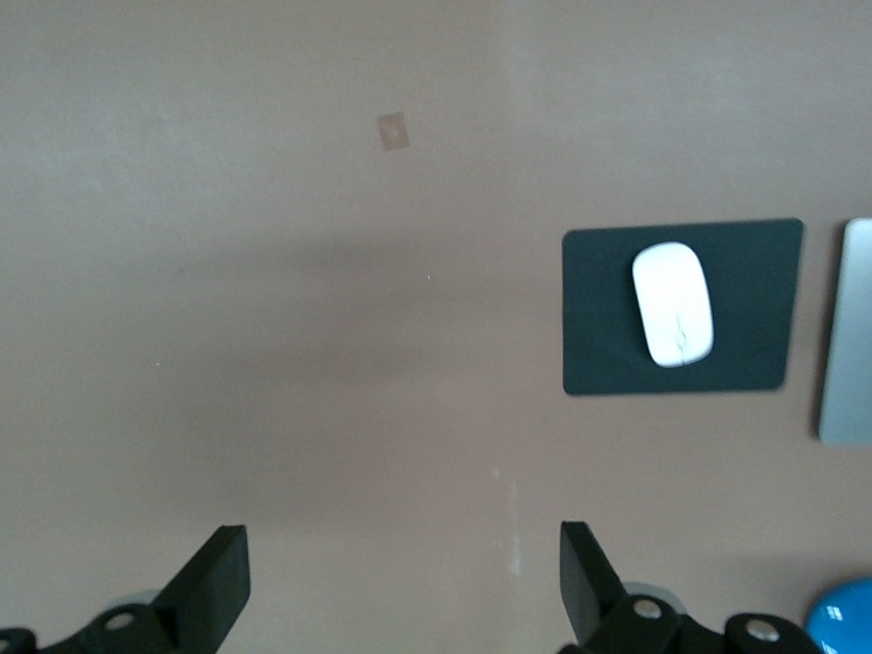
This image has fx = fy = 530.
### Range to the white mouse?
A: 457 millimetres
B: 295 millimetres
A: 457 millimetres

### How long would the white mouse be if I held it up to a ruler?
A: 113 millimetres
B: 59 millimetres
A: 113 millimetres

### What gripper opening do I need for the white mouse?
A: 57 millimetres
B: 29 millimetres
C: 8 millimetres
D: 15 millimetres
A: 57 millimetres

